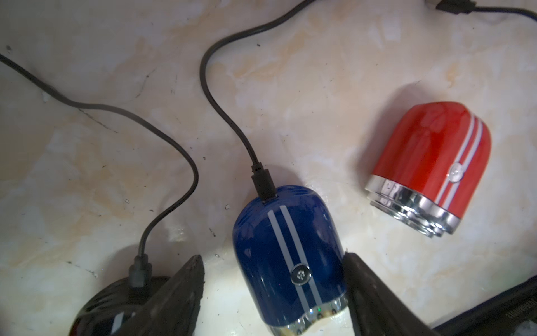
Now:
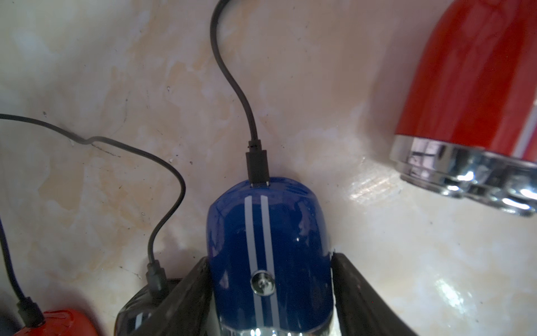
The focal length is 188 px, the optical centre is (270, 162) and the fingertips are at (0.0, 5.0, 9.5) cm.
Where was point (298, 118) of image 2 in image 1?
[309, 144]
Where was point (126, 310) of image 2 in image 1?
[90, 313]
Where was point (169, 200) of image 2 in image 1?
[167, 191]
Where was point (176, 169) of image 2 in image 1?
[193, 161]
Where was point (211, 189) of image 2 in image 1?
[219, 188]
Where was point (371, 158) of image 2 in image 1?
[350, 186]
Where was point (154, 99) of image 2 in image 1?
[182, 87]
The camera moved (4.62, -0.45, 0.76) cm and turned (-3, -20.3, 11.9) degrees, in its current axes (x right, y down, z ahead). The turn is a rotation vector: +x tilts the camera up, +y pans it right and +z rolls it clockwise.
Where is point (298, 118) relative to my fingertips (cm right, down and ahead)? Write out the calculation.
Same point in image 1: (309, 144)
Lens distortion: small
Corrected for the turn = (309, 144) rotated by (3, 20.3, -11.9) degrees = (381, 114)
Disparity in x = 381 - 298 = 83 px
Pixels from centre = 381 - 270 = 111 px
Depth = (focal length · move right - pixels from centre · move ahead) / disparity = (188 · 4.62 - 111 · 0.76) / 83 = (868.56 - 84.36) / 83 = 784.2 / 83 = 9.4 cm
Right of the camera = (x - centre x) · depth / focal length = (298 - 270) · 9.4 / 188 = 1.4 cm
Down from the camera = (y - centre y) · depth / focal length = (118 - 162) · 9.4 / 188 = -2.2 cm
Offset = (right, down, depth) - fingertips = (1.4, -2.2, 9.4) - (0.0, 5.0, 9.5) = (1.4, -7.2, -0.1) cm
If I closed now, would that point be between the fingertips? no
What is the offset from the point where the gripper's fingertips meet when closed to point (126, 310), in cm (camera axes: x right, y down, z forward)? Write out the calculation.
Same point in image 1: (90, 313)
Lens distortion: small
Corrected for the turn = (90, 313) rotated by (3, 20.3, -11.9) degrees = (216, 291)
Disparity in x = 216 - 126 = 90 px
Pixels from centre = 216 - 270 = -54 px
Depth = (focal length · move right - pixels from centre · move ahead) / disparity = (188 · 4.62 - (-54) · 0.76) / 90 = (868.56 - (-41.04)) / 90 = 909.6 / 90 = 10.1 cm
Right of the camera ≈ -7.8 cm
Down from the camera ≈ 7.5 cm
Offset = (right, down, depth) - fingertips = (-7.8, 7.5, 10.1) - (0.0, 5.0, 9.5) = (-7.8, 2.5, 0.6) cm
If I closed now, would that point be between the fingertips? no
